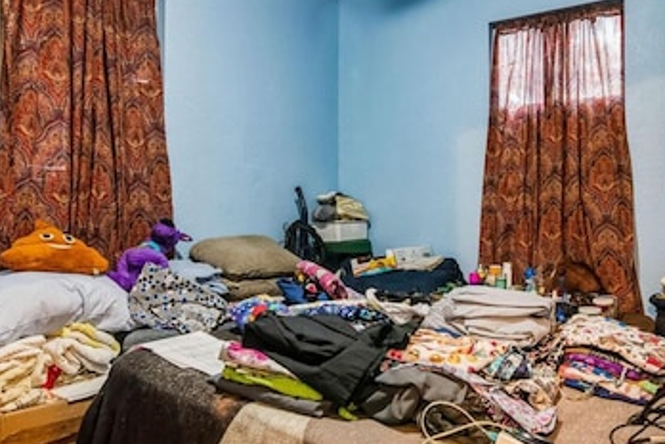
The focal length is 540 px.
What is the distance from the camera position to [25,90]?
2.55m

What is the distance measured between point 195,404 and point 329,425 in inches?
15.8

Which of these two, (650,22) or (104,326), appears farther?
(650,22)

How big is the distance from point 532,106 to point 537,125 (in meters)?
0.13

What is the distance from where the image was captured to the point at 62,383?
222cm

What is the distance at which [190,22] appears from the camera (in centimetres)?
319

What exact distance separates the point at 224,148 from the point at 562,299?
2.18 metres

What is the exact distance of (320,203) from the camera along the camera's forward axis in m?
4.00

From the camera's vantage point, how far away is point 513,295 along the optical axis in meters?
1.94

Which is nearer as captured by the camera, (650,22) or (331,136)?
(650,22)

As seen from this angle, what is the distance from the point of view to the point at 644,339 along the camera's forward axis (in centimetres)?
170

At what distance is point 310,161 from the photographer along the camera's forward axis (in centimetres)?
402

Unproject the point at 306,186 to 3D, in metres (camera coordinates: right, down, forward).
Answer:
(-0.18, -0.27, 4.02)

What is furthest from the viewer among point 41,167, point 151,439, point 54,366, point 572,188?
point 572,188

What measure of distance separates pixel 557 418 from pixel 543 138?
7.45ft

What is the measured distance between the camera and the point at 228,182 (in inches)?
136

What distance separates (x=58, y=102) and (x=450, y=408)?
91.8 inches

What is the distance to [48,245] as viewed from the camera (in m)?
2.40

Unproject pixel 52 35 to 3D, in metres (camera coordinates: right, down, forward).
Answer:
(-1.33, -0.90, 2.64)

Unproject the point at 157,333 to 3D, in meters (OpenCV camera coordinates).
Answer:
(-0.74, 0.47, 2.39)

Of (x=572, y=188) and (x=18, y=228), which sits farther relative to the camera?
(x=572, y=188)

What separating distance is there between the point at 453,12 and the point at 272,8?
4.12 feet

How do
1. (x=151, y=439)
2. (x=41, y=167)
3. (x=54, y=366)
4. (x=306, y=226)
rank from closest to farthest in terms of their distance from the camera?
1. (x=151, y=439)
2. (x=54, y=366)
3. (x=41, y=167)
4. (x=306, y=226)
